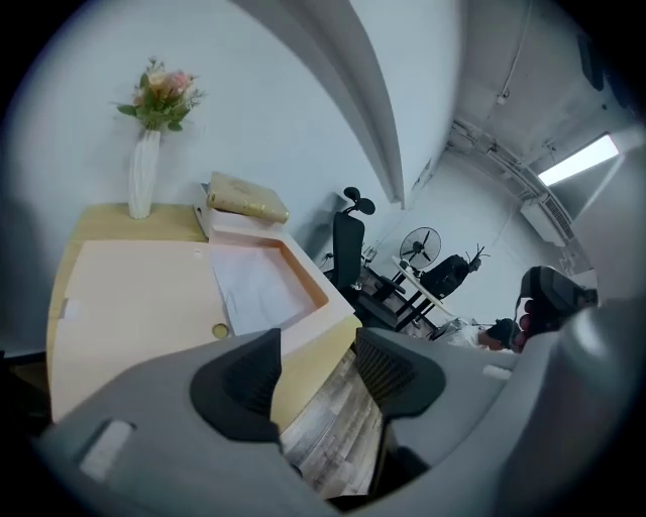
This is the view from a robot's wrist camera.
Measured from the camera, the small gold disc near (x=221, y=330) is 22.4 cm away.
The tan pouch near (x=245, y=198) lies at a distance from pixel (x=346, y=130) of about 70.1 cm.
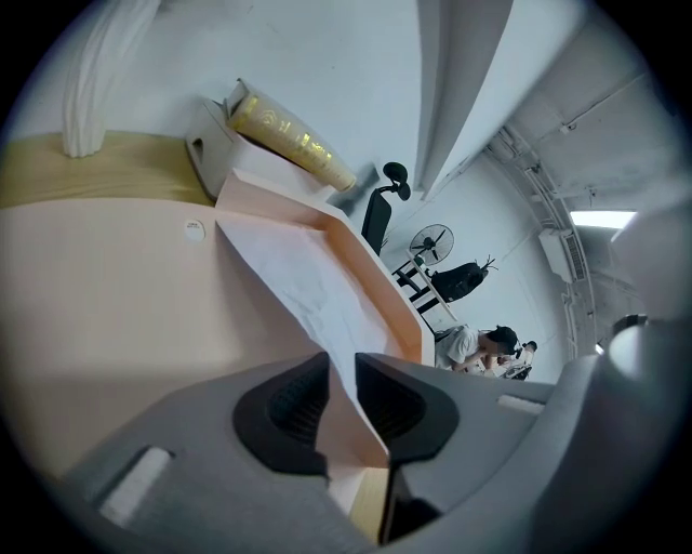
Measured from the camera, pixel (x=327, y=193) is 33.2 cm away.
Pixel (x=238, y=236) lies at a distance from pixel (x=327, y=193) of about 22.7 cm.
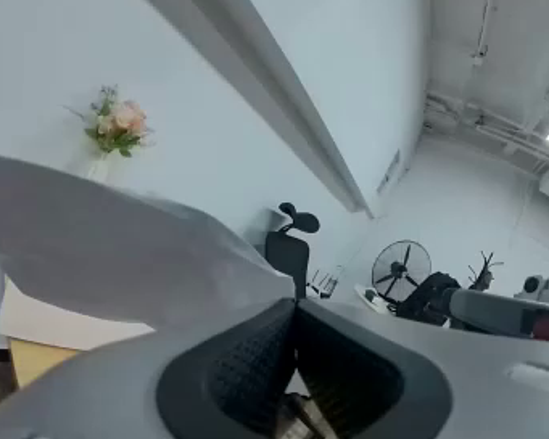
Measured from the camera, pixel (x=498, y=251) is 256.9 cm away.
Pixel (x=227, y=68) lies at a distance from pixel (x=483, y=37) of about 227.8 cm.
